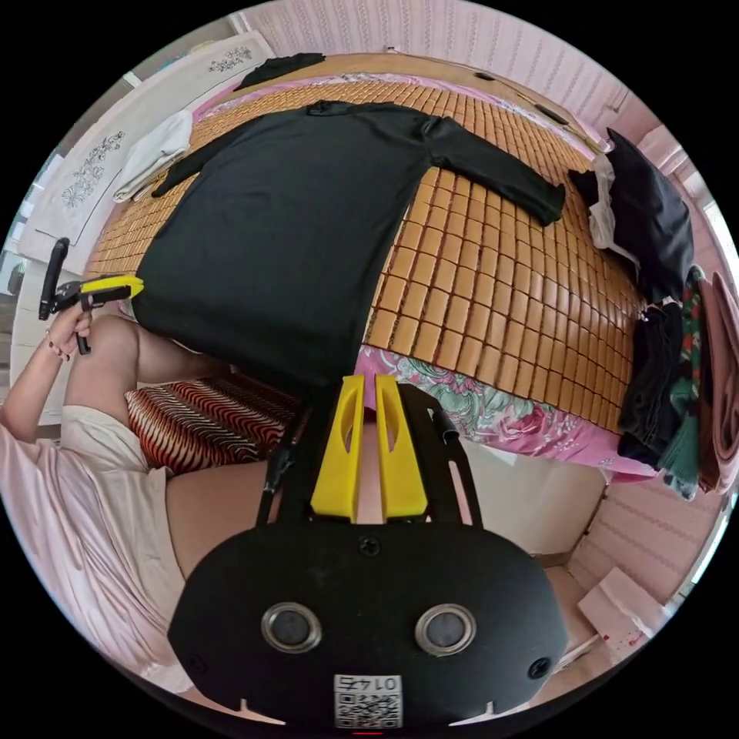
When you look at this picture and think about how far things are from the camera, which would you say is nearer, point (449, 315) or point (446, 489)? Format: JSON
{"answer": "point (446, 489)"}

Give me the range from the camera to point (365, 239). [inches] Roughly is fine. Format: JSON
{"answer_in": 8}

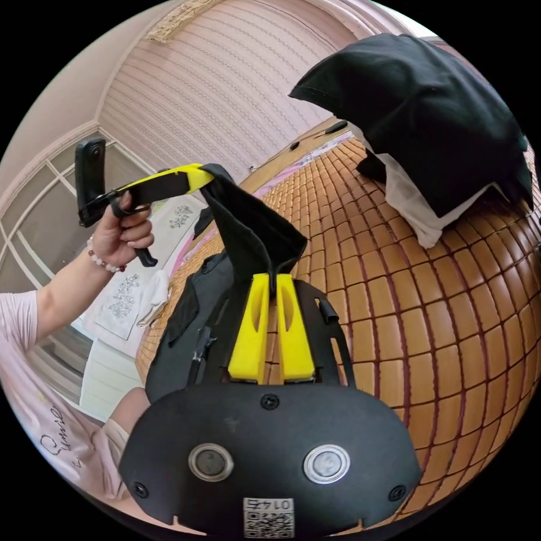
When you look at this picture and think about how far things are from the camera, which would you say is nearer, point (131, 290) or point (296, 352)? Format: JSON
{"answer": "point (296, 352)"}

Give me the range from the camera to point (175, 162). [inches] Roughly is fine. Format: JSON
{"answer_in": 57}

